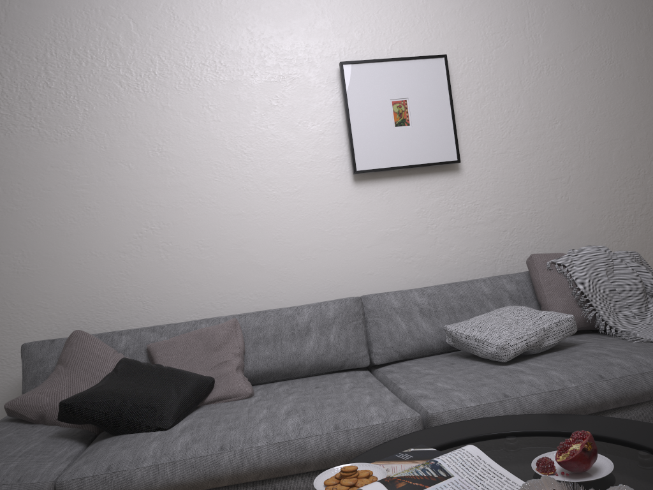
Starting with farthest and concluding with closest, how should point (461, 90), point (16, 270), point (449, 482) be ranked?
point (461, 90), point (16, 270), point (449, 482)

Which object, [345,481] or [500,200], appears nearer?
[345,481]

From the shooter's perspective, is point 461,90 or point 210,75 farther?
point 461,90

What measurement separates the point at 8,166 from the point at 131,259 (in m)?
0.70

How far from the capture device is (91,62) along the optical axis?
2.73 metres

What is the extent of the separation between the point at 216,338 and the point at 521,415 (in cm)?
130

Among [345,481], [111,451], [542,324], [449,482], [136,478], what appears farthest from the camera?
[542,324]

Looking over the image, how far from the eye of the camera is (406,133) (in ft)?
9.60

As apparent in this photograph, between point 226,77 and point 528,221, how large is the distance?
1.78 meters

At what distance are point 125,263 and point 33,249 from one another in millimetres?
417

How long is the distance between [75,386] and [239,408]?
2.17 ft

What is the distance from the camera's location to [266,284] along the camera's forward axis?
2.85 metres

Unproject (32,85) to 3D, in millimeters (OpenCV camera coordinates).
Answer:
(-1501, -758, 2680)

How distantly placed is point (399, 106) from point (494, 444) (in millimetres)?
1927

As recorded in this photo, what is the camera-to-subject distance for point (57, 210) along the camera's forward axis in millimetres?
2684

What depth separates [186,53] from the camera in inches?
111

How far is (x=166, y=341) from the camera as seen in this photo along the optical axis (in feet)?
7.81

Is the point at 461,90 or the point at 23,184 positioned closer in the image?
the point at 23,184

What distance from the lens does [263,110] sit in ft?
9.41

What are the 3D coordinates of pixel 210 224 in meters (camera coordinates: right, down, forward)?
(-0.69, -0.11, 2.81)

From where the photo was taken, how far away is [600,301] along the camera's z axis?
8.31 feet

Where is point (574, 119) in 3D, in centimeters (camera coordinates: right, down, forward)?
(126, -71, 317)

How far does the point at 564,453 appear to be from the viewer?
1.21 metres
